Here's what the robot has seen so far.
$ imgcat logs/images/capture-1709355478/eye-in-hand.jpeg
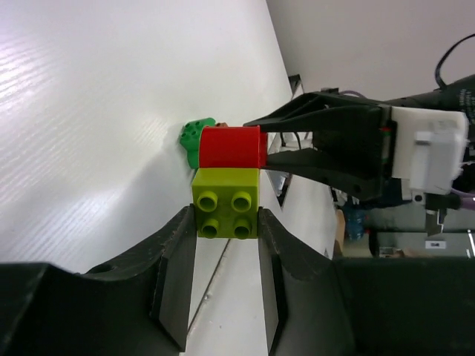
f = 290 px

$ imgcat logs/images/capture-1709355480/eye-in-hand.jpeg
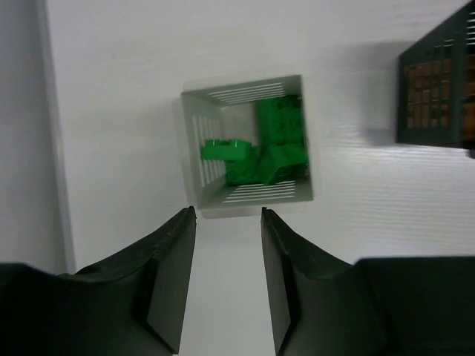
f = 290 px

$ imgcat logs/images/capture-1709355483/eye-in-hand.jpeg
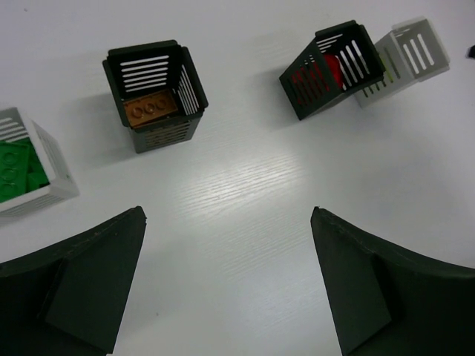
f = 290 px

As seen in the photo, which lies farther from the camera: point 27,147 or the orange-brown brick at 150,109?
orange-brown brick at 150,109

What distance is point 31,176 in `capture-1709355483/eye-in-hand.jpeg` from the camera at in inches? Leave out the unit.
12.1

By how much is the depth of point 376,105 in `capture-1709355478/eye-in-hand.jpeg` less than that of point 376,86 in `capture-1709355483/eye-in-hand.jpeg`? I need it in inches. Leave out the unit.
8.5

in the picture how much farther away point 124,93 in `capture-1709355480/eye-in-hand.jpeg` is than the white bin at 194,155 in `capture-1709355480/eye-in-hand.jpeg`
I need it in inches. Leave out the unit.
4.1

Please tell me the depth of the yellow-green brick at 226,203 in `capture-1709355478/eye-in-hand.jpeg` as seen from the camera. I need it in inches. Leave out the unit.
5.5

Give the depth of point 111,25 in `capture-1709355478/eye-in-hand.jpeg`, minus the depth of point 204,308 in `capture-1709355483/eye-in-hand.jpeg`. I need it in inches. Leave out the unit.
-2.8

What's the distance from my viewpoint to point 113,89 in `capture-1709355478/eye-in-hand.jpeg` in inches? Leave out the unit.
11.5

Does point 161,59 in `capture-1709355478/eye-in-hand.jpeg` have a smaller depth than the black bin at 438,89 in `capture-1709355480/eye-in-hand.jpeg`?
No.

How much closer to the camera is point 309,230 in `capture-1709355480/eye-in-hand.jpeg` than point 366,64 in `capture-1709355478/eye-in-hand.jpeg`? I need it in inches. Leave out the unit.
19.7

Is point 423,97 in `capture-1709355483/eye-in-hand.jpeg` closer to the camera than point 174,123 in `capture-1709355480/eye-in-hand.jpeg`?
No.

